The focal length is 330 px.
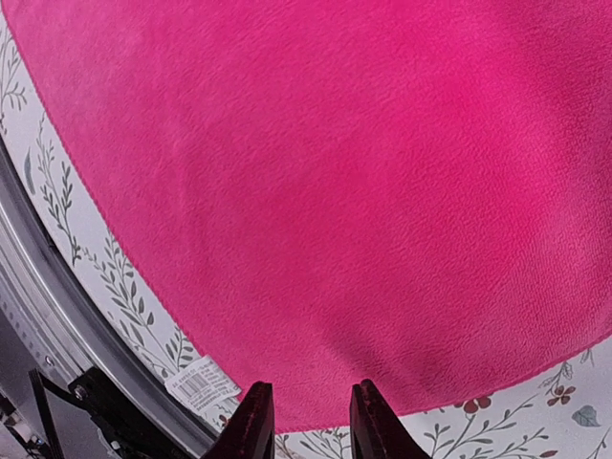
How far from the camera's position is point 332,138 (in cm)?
9.5

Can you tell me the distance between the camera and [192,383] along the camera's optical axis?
15.1cm

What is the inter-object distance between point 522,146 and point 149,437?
0.275 meters

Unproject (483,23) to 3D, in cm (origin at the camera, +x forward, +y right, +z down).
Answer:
(7.2, 5.1, -5.9)

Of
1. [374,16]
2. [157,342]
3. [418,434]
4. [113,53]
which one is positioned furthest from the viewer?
[157,342]

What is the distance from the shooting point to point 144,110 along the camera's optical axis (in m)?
0.108

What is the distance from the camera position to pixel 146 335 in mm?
149

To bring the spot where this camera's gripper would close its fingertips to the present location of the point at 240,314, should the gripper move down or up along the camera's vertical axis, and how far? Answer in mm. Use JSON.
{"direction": "up", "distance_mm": 18}

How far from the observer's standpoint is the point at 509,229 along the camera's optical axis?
3.51 inches

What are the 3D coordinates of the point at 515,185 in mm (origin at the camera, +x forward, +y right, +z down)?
(85, 63, -13)

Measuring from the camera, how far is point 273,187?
0.105m

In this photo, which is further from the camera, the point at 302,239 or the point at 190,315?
the point at 190,315

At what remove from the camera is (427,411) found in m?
0.122

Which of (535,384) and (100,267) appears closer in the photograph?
(535,384)

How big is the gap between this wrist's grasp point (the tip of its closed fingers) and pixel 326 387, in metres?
0.039

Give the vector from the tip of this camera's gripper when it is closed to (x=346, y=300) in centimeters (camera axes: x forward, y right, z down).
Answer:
(1.8, 1.2, -2.7)

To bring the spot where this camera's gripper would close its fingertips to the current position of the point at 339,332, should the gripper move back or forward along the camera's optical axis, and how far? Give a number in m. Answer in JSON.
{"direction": "forward", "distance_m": 0.024}

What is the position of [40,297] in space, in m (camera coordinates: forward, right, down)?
(0.175, -0.190, 0.050)

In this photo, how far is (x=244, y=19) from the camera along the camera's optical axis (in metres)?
0.089

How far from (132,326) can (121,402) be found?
0.086 metres

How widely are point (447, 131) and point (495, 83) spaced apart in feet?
0.071

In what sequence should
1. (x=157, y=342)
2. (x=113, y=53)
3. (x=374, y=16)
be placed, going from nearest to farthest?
1. (x=374, y=16)
2. (x=113, y=53)
3. (x=157, y=342)

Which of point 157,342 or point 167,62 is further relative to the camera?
point 157,342

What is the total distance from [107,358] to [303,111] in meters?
0.201

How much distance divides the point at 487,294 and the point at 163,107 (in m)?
0.131

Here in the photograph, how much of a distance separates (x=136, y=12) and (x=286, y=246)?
108mm

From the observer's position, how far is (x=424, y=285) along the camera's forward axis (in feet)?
0.337
